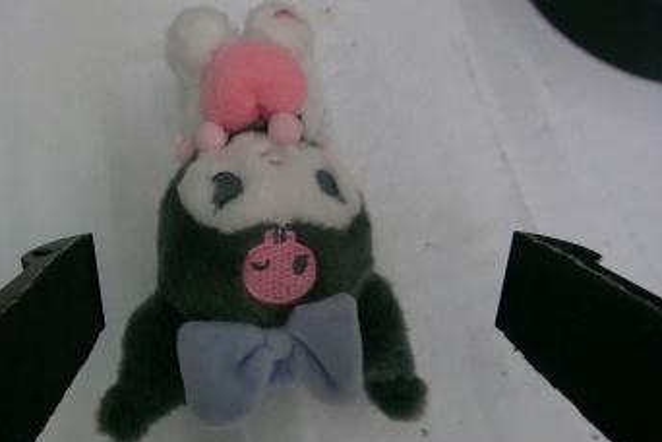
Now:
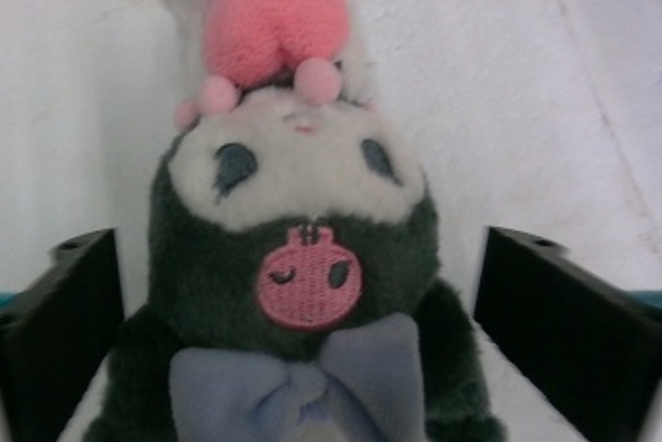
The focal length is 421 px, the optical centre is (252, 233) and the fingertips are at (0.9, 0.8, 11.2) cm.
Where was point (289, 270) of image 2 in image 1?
[265, 261]
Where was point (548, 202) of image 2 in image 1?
[463, 220]
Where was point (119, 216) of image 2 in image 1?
[120, 230]
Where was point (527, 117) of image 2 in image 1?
[446, 154]
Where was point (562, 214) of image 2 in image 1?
[473, 229]
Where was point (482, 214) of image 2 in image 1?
[414, 228]
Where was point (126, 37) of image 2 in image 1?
[129, 84]
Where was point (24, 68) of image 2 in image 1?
[40, 107]
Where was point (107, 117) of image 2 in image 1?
[113, 149]
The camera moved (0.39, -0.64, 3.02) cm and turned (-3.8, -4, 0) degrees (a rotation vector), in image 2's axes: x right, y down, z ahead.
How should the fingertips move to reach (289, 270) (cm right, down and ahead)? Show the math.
In image 1: (265, 261)
Lens distortion: small
Corrected for the turn = (265, 261) rotated by (3.8, 4, 0) degrees = (294, 233)
Parallax in y = 233 - 270 = -37 px
Pixels from centre = 233 - 233 = 0 px
Depth = (focal length · move down - pixels from centre · move ahead) / parallax = (421 · (-0.64) - 0 · 3.02) / (-37) = (-269.44 - 0) / (-37) = -269.44 / (-37) = 7.3 cm
Right of the camera = (x - centre x) · depth / focal length = (289 - 252) · 7.3 / 421 = 0.6 cm
Down from the camera = (y - centre y) · depth / focal length = (270 - 233) · 7.3 / 421 = 0.6 cm
Offset = (right, down, depth) - fingertips = (0.6, 0.6, 7.3) - (0.9, 0.8, 11.2) = (-0.3, -0.2, -3.9) cm
Between the fingers? maybe
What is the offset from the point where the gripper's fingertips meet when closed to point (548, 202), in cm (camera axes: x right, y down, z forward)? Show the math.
In image 1: (463, 220)
Lens distortion: small
Corrected for the turn = (463, 220) rotated by (3.8, 4, 0) degrees = (502, 191)
Parallax in x = 502 - 548 = -46 px
Pixels from centre = 502 - 252 = 250 px
Depth = (focal length · move right - pixels from centre · move ahead) / parallax = (421 · 0.39 - 250 · 3.02) / (-46) = (164.19 - 755) / (-46) = -590.81 / (-46) = 12.8 cm
Right of the camera = (x - centre x) · depth / focal length = (548 - 252) · 12.8 / 421 = 9.0 cm
Down from the camera = (y - centre y) · depth / focal length = (202 - 233) · 12.8 / 421 = -0.9 cm
Offset = (right, down, depth) - fingertips = (9.0, -0.9, 12.8) - (0.9, 0.8, 11.2) = (8.1, -1.7, 1.6) cm
Between the fingers? no
